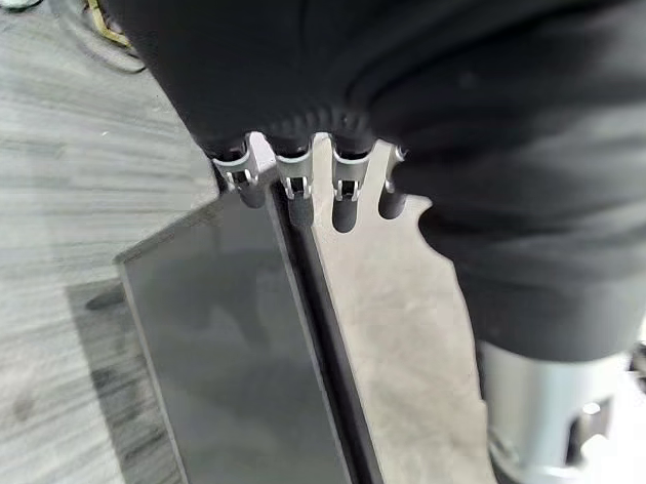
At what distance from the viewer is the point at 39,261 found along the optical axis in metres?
0.61

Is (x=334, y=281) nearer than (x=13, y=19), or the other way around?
(x=334, y=281)

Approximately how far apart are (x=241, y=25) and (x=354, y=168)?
0.09 m

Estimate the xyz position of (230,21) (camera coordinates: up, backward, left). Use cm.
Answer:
(3.6, -5.6, 1.5)

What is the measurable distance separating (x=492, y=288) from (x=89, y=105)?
94.5 cm

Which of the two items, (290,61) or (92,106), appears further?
(92,106)

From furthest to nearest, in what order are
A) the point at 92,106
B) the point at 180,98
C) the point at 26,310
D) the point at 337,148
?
the point at 92,106 > the point at 26,310 > the point at 337,148 > the point at 180,98

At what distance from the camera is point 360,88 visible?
6.3 cm

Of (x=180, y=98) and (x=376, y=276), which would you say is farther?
(x=376, y=276)

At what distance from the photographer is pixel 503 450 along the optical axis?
7.7 cm

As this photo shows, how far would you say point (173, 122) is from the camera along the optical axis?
92.3cm

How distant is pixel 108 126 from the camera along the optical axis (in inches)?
30.62

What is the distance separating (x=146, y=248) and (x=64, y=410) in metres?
0.36

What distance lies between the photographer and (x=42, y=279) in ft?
2.01

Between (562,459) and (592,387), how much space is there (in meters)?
0.02

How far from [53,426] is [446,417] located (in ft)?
2.24

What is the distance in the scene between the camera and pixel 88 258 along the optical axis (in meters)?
0.68

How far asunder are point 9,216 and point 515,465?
2.681 feet

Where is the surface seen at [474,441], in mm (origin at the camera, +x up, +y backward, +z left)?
(-180, -277, -137)

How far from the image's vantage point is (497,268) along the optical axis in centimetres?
5.9

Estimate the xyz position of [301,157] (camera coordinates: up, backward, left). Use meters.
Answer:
(0.037, -0.144, 0.009)

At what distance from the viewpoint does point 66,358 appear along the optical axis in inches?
23.94

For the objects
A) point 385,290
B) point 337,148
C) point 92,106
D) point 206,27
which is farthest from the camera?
point 92,106
